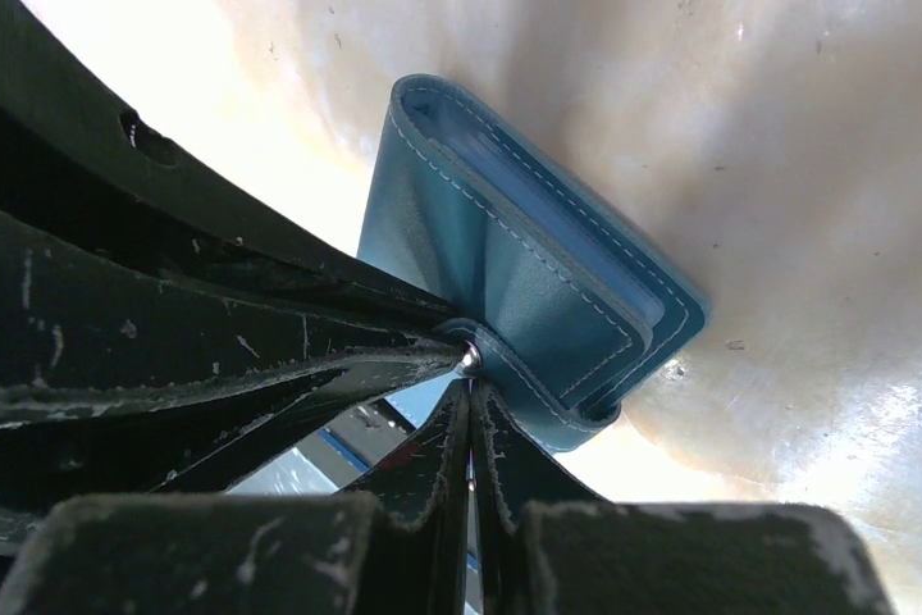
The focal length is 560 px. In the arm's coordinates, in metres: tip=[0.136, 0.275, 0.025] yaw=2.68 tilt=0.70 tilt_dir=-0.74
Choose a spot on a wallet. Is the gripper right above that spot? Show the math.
Wallet: at (489, 229)
Going straight down, the gripper lands at: (511, 353)
Error right in the picture ≈ 0.003 m
Error up in the picture ≈ 0.048 m
Picture right, in the arm's axes = (cos(yaw), sin(yaw)) = (cos(2.68), sin(2.68)) = (-0.895, 0.445)
Picture up, in the arm's axes = (-sin(yaw), cos(yaw)) = (-0.445, -0.895)
Move = error right * picture right + error up * picture up = 0.003 * (-0.895, 0.445) + 0.048 * (-0.445, -0.895) = (-0.024, -0.042) m
New position = tip + move = (0.136, 0.275) + (-0.024, -0.042) = (0.112, 0.233) m
Distance to move = sqrt((-0.024)^2 + (-0.042)^2) = 0.048 m
Lined up (within 0.02 m)? 0.048 >= 0.02, so no
